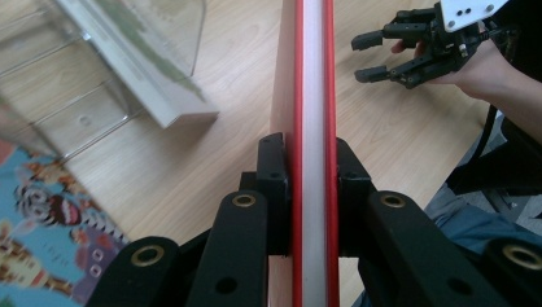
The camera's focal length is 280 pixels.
Input: Next: the spot at [256, 210] or the thinner white-edged book at pixel [136, 69], which is closer to the camera?
Output: The spot at [256, 210].
Input: So how far is the red covers at pixel [311, 95] from the thinner white-edged book at pixel [136, 69] (mm)?
Output: 157 millimetres.
Input: From this vantage point, how far off is the red covers at pixel [311, 95] (mm)?
Output: 86 millimetres.
Input: The spot at [367, 113] and the spot at [263, 227]: which one is nearer to the camera?
Output: The spot at [263, 227].
Input: Is the spot at [468, 284] further away from the camera than the spot at [463, 150]?
Output: No.
Input: What's the camera's distance to the spot at [131, 122] (mm)?
Output: 302 millimetres.
Input: What's the camera's distance to the spot at [521, 97] (mm)?
Output: 337 millimetres.
Input: need distance the spot at [463, 150] to the spot at [256, 210]
Give it in mm.
Output: 499 millimetres.
